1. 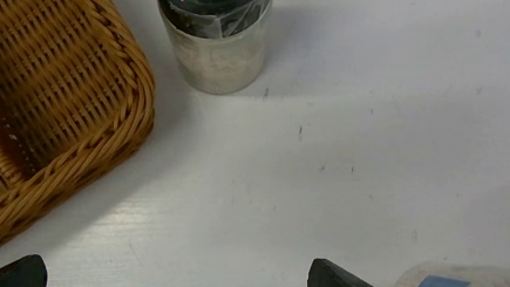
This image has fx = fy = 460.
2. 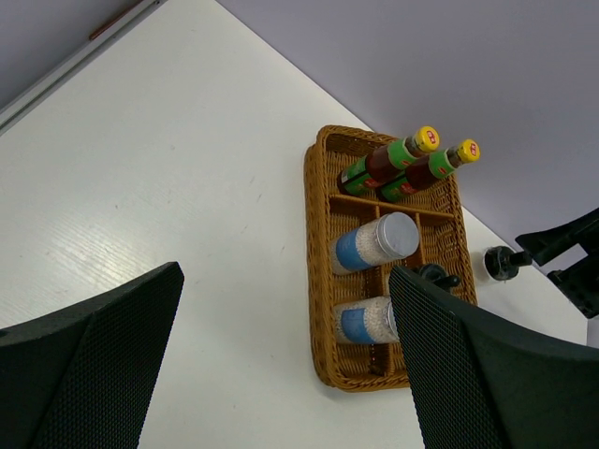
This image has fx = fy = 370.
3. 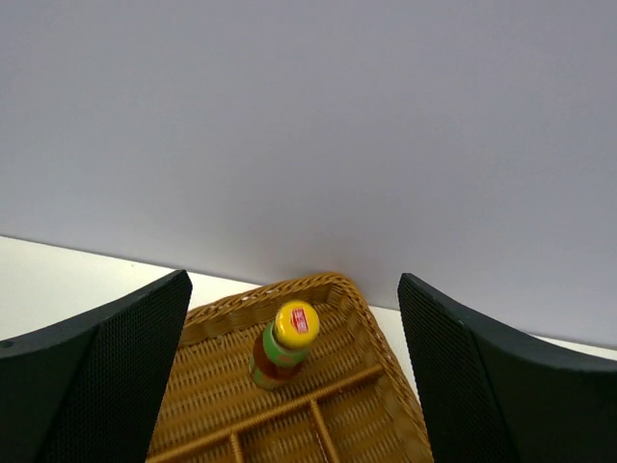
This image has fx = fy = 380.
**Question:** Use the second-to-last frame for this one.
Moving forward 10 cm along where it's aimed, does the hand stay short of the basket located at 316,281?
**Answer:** Yes

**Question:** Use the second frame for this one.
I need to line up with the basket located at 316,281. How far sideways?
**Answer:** 3.0 cm right

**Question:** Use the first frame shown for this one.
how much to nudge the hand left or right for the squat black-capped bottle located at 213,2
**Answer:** 1.5 cm right

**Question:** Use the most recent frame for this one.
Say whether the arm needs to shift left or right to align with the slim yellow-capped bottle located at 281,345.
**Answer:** Left

